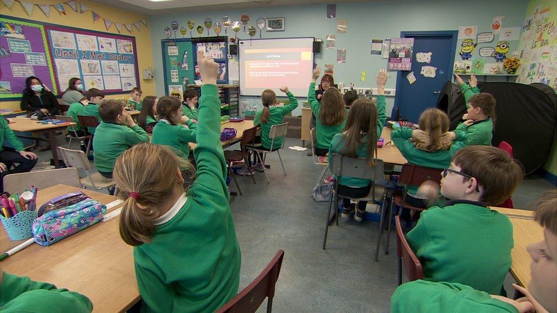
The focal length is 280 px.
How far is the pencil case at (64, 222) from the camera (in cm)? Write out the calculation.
Opposite edges: (34, 239), (105, 205)
Physical size: about 34.7 cm
Apparent size = sqrt((105 - 34)^2 + (239 - 205)^2) = 79 px
Depth = focal length * physical size / apparent size = 280 * 34.7 / 79 = 123.0 cm
